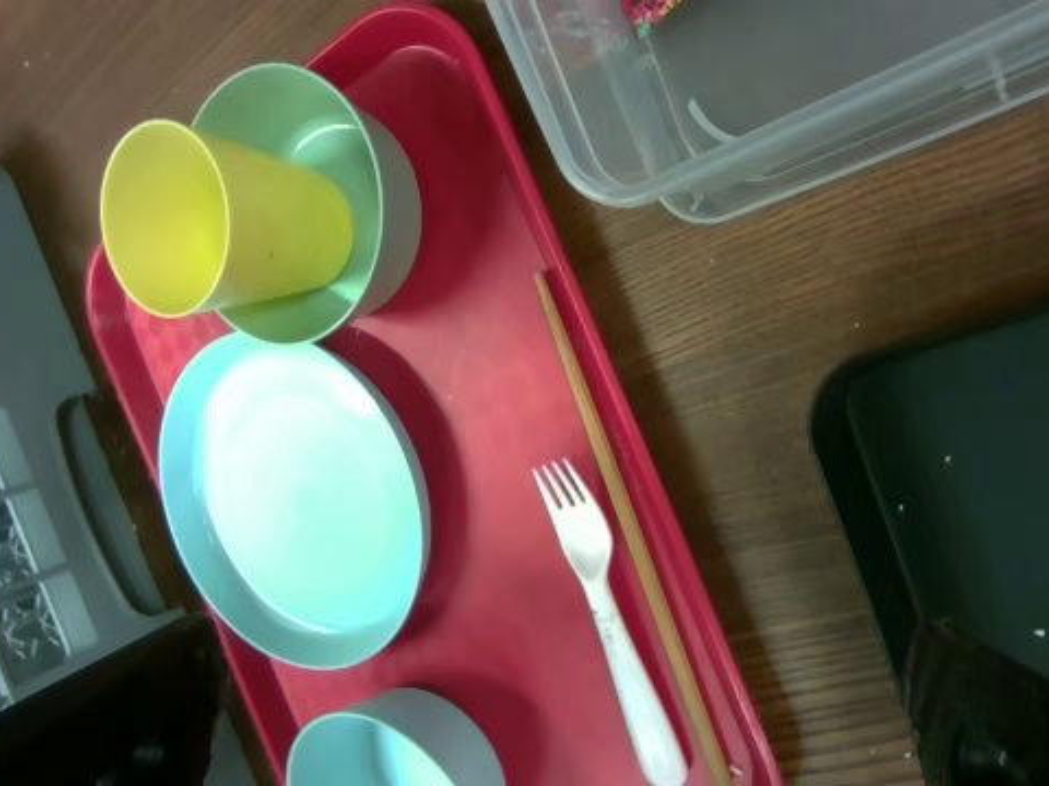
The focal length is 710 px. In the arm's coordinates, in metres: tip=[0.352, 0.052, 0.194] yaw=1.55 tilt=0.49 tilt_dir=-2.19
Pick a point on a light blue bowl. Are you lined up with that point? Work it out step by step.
Light blue bowl: at (363, 741)
Where the gripper would land: (774, 405)
Gap right in the image: about -0.199 m
Gap up in the image: about -0.195 m
Image right, in the arm's axes = (cos(yaw), sin(yaw)) = (cos(1.55), sin(1.55)) = (0.021, 1.000)
Image up, in the arm's axes = (-sin(yaw), cos(yaw)) = (-1.000, 0.021)
Move = gap right * image right + gap up * image up = -0.199 * (0.021, 1.000) + (-0.195) * (-1.000, 0.021) = (0.191, -0.203) m
New position = tip + move = (0.352, 0.052) + (0.191, -0.203) = (0.543, -0.151) m
Length of the move = sqrt(0.191^2 + (-0.203)^2) = 0.279 m
Lined up (within 0.02 m)? 0.279 >= 0.02, so no
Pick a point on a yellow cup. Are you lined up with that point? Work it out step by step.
Yellow cup: at (228, 221)
Where the gripper would land: (774, 405)
Gap right in the image: about -0.187 m
Gap up in the image: about 0.069 m
Image right, in the arm's axes = (cos(yaw), sin(yaw)) = (cos(1.55), sin(1.55)) = (0.021, 1.000)
Image up, in the arm's axes = (-sin(yaw), cos(yaw)) = (-1.000, 0.021)
Move = gap right * image right + gap up * image up = -0.187 * (0.021, 1.000) + 0.069 * (-1.000, 0.021) = (-0.073, -0.186) m
New position = tip + move = (0.352, 0.052) + (-0.073, -0.186) = (0.279, -0.134) m
Length of the move = sqrt((-0.073)^2 + (-0.186)^2) = 0.200 m
Lined up (within 0.02 m)? 0.200 >= 0.02, so no
